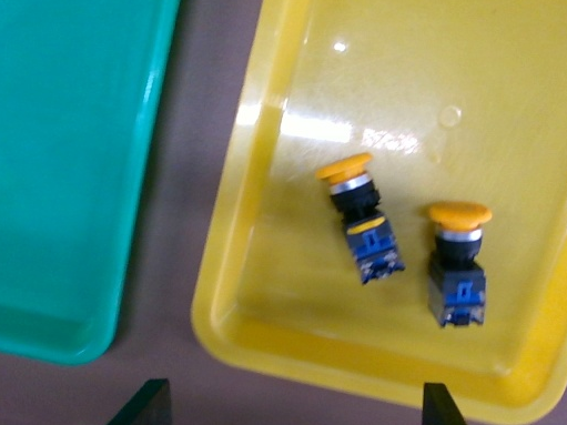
lateral move to align with the yellow tray at (517,91) ... Right: 0.14 m
lateral move to align with the green tray at (71,43) ... Left: 0.15 m
lateral move to align with the orange-yellow button at (453,215) ... Right: 0.09 m
